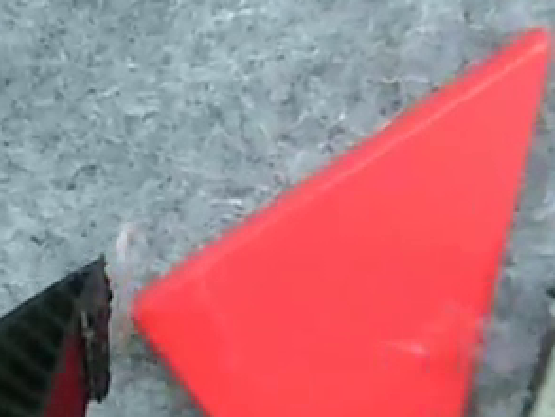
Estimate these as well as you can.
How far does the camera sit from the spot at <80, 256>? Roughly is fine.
The camera is 131mm from the spot at <80, 256>.
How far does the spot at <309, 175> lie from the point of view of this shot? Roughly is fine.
I'd say 123mm.
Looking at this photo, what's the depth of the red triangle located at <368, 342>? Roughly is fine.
124mm.
